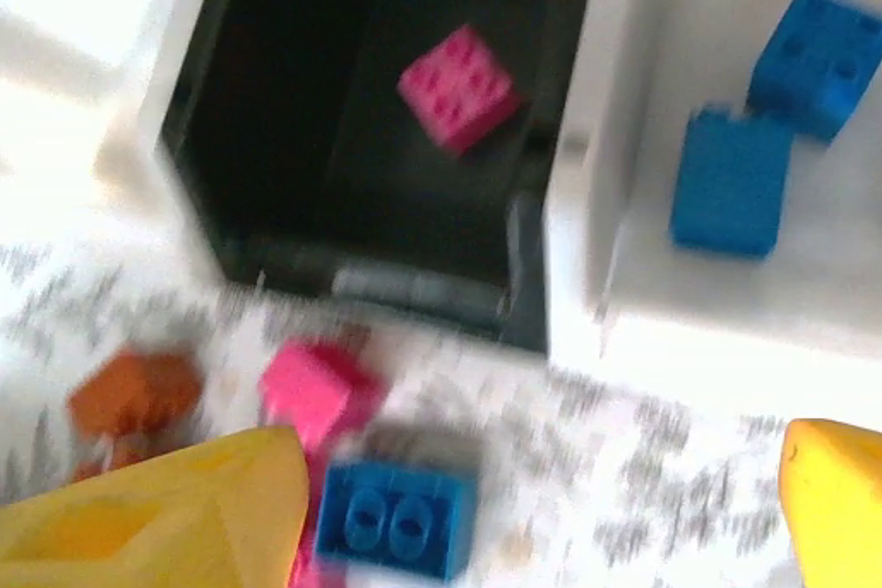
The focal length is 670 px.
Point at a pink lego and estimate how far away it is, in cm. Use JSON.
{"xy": [456, 90], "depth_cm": 24.3}
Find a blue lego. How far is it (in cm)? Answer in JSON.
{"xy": [817, 64], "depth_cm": 19.6}
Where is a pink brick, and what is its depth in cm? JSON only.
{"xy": [315, 386], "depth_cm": 22.1}
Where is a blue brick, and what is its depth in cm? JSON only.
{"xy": [387, 515], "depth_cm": 21.6}
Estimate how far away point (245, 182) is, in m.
0.22
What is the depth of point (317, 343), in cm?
23.7
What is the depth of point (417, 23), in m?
0.27
